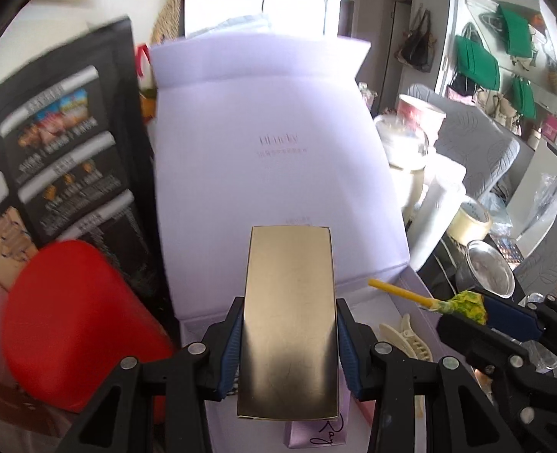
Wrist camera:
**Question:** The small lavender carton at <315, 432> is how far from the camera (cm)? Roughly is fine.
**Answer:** 13 centimetres

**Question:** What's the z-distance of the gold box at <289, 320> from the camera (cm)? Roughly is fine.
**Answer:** 10 centimetres

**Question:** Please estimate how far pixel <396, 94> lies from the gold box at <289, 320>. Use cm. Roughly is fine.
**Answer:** 268 centimetres

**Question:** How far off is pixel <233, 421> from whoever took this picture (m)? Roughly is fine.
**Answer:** 0.15 metres

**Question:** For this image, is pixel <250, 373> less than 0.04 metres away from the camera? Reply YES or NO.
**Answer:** NO

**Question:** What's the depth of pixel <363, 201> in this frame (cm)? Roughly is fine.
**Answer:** 21 centimetres

